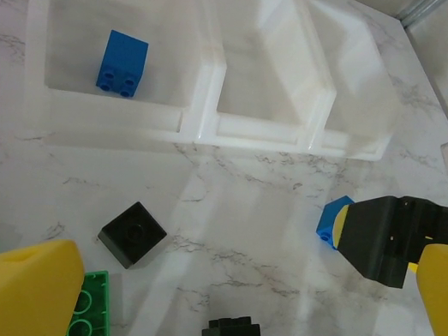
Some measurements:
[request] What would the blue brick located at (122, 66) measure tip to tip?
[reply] 4.8 centimeters
